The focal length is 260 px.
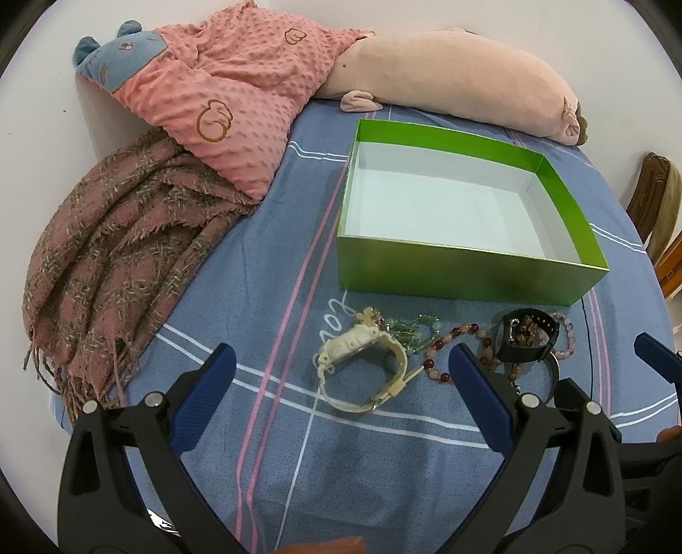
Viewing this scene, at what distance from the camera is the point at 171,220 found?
8.68 inches

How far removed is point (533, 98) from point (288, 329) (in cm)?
63.4

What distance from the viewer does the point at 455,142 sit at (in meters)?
0.30

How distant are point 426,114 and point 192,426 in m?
0.58

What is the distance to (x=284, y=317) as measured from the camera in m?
0.23

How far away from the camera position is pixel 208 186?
0.865 feet

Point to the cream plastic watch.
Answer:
(362, 371)

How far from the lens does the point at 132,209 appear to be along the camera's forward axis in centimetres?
20.2

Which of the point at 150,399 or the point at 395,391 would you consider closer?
the point at 150,399

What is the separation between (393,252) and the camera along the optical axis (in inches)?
7.37

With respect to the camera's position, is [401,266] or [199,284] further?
[199,284]

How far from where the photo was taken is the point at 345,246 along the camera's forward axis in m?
0.19

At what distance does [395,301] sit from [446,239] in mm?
99

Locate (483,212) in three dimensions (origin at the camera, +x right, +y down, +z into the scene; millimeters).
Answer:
(183, -76, 297)

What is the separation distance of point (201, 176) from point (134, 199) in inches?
3.44

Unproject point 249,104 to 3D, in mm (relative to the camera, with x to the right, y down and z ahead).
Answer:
(-123, -224, 284)

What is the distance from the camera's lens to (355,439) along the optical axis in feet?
0.55

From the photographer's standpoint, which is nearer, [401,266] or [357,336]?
[357,336]
